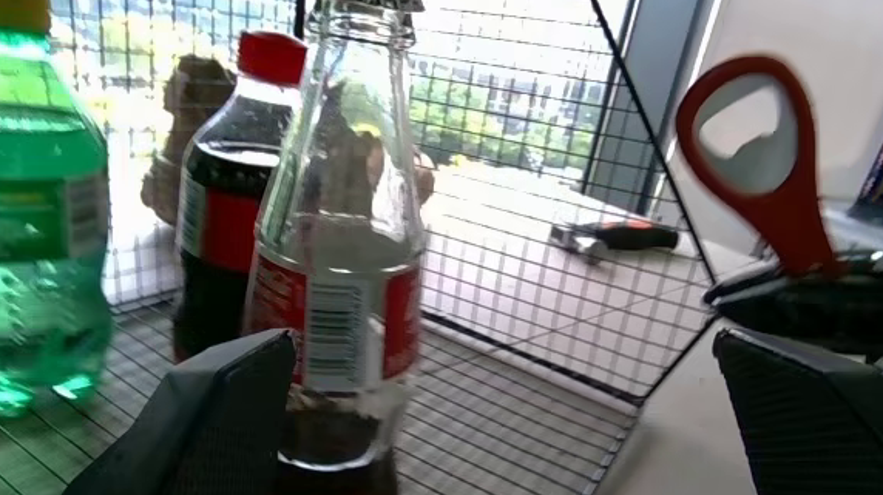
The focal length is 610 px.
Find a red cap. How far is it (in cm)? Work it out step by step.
Position in the image: (272, 57)
Edges: (264, 81), (276, 33)
Size in pixels = √((276 - 264)² + (81 - 33)²) = 49 px
Actual size ≈ 1.8 cm
Distance from the camera = focal length × actual size / size in pixels = 610 × 1.8 / 49 = 22.4 cm
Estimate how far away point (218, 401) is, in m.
0.069
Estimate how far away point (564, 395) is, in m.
0.330
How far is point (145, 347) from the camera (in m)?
0.292
